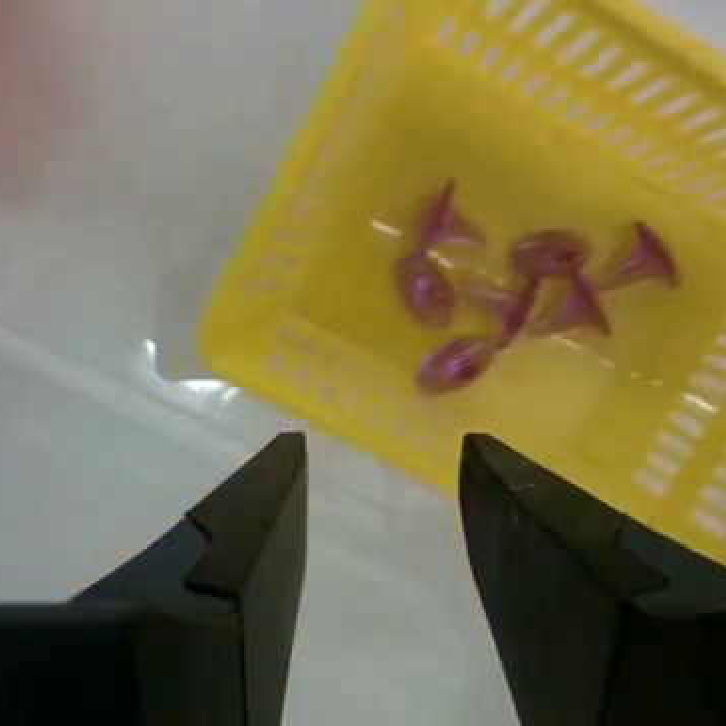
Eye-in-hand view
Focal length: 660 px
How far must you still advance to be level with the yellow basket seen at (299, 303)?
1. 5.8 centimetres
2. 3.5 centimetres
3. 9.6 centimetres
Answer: 3
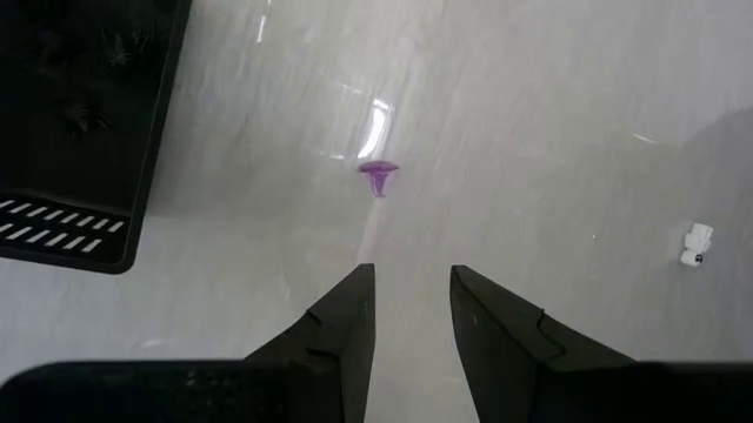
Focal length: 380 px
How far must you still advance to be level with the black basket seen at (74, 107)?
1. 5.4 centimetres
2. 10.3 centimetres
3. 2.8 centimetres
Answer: 2
